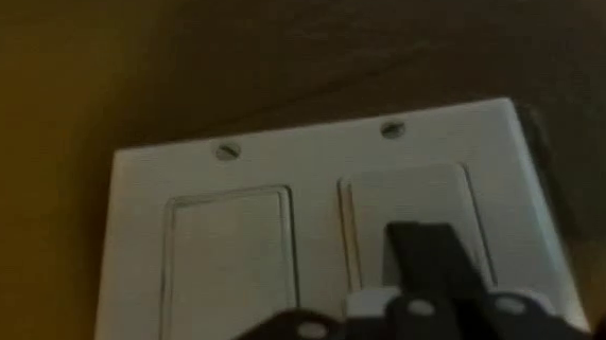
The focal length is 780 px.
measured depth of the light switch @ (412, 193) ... 7.9 in
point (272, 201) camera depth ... 8.1 in
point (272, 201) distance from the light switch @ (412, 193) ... 1.4 in
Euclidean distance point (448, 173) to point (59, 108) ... 5.0 in
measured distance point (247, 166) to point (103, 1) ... 4.2 in
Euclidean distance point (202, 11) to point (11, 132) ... 3.0 in
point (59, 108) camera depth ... 9.8 in
